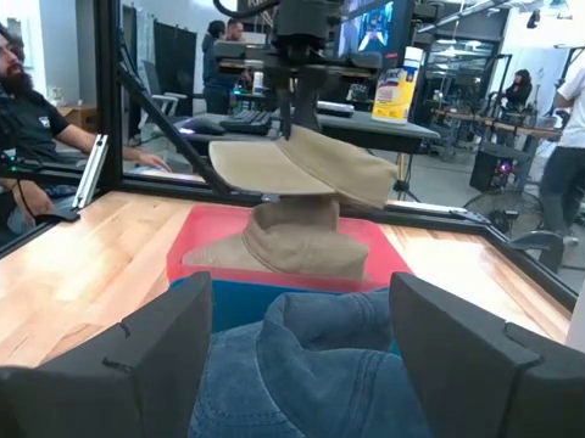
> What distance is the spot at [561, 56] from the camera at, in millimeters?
about 4393 millimeters
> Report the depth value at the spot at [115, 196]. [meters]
about 0.730 meters
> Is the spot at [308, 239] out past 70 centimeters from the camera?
no
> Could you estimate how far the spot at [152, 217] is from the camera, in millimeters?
about 655 millimeters
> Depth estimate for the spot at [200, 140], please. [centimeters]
about 109.1 centimeters
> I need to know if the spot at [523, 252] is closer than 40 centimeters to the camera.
no
